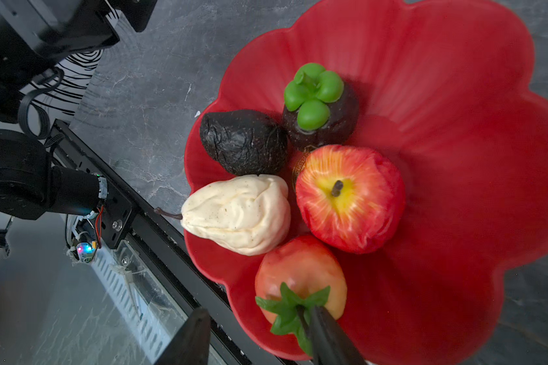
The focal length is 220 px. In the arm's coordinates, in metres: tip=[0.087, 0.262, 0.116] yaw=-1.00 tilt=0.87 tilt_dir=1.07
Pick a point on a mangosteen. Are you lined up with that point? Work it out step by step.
Mangosteen: pixel (318, 101)
Where the gripper would land if it went straight down: (277, 307)
Error right in the image ≈ 0.025 m
Error up in the image ≈ 0.124 m
Image right, in the arm's axes = (cos(yaw), sin(yaw)) = (cos(-1.00), sin(-1.00)) = (0.540, -0.841)
Image up, in the arm's axes = (-sin(yaw), cos(yaw)) = (0.841, 0.540)
Move = error right × image right + error up × image up = 0.025 × (0.540, -0.841) + 0.124 × (0.841, 0.540) = (0.118, 0.046) m
Goal = tip + move = (0.087, 0.262) + (0.118, 0.046) = (0.205, 0.308) m
Distance to move = √(0.118² + 0.046²) = 0.127 m
Lined up (within 0.02 m)? 0.127 ≥ 0.02, so no
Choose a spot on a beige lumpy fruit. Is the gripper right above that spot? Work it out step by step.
Beige lumpy fruit: pixel (240, 216)
Where the gripper would land if it went straight down: (277, 307)
Error right in the image ≈ -0.032 m
Error up in the image ≈ 0.049 m
Image right, in the arm's axes = (cos(yaw), sin(yaw)) = (cos(-1.00), sin(-1.00)) = (0.540, -0.841)
Image up, in the arm's axes = (-sin(yaw), cos(yaw)) = (0.841, 0.540)
Move = error right × image right + error up × image up = -0.032 × (0.540, -0.841) + 0.049 × (0.841, 0.540) = (0.024, 0.053) m
Goal = tip + move = (0.087, 0.262) + (0.024, 0.053) = (0.111, 0.315) m
Distance to move = √(0.024² + 0.053²) = 0.058 m
Lined up (within 0.02 m)? 0.058 ≥ 0.02, so no
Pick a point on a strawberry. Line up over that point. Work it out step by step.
Strawberry: pixel (301, 269)
Where the gripper would land if it went straight down: (277, 307)
Error right in the image ≈ 0.010 m
Error up in the image ≈ 0.017 m
Image right, in the arm's axes = (cos(yaw), sin(yaw)) = (cos(-1.00), sin(-1.00)) = (0.540, -0.841)
Image up, in the arm's axes = (-sin(yaw), cos(yaw)) = (0.841, 0.540)
Move = error right × image right + error up × image up = 0.010 × (0.540, -0.841) + 0.017 × (0.841, 0.540) = (0.020, 0.001) m
Goal = tip + move = (0.087, 0.262) + (0.020, 0.001) = (0.107, 0.263) m
Distance to move = √(0.020² + 0.001²) = 0.02002 m
Lined up to begin with (within 0.02 m)? 0.02002 ≥ 0.02, so no
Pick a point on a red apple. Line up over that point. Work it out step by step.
Red apple: pixel (348, 199)
Where the gripper would land if it went straight down: (277, 307)
Error right in the image ≈ 0.038 m
Error up in the image ≈ 0.053 m
Image right, in the arm's axes = (cos(yaw), sin(yaw)) = (cos(-1.00), sin(-1.00)) = (0.540, -0.841)
Image up, in the arm's axes = (-sin(yaw), cos(yaw)) = (0.841, 0.540)
Move = error right × image right + error up × image up = 0.038 × (0.540, -0.841) + 0.053 × (0.841, 0.540) = (0.065, -0.003) m
Goal = tip + move = (0.087, 0.262) + (0.065, -0.003) = (0.152, 0.259) m
Distance to move = √(0.065² + (-0.003)²) = 0.065 m
Lined up to begin with (within 0.02 m)? 0.065 ≥ 0.02, so no
